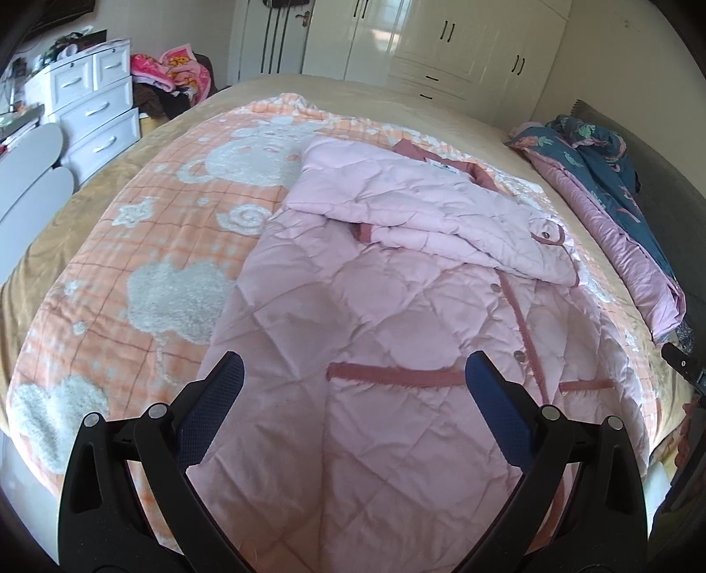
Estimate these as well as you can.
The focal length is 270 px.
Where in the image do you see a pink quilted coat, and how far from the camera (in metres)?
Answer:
x=397, y=318, 0.237 m
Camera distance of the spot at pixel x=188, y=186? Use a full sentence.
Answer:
The z-distance from the camera to the spot at pixel x=188, y=186 is 0.337 m.
